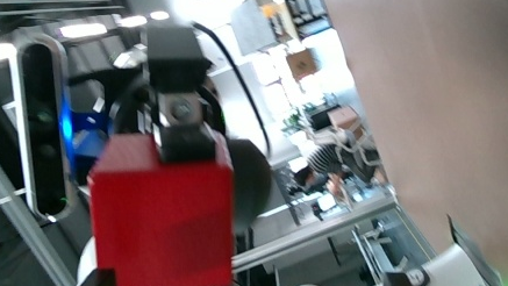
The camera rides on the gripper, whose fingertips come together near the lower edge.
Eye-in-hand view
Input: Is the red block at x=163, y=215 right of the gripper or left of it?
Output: Left
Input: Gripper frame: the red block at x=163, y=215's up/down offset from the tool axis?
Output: Up by 0.011 m
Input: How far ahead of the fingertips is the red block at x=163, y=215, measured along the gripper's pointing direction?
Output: 0.042 m
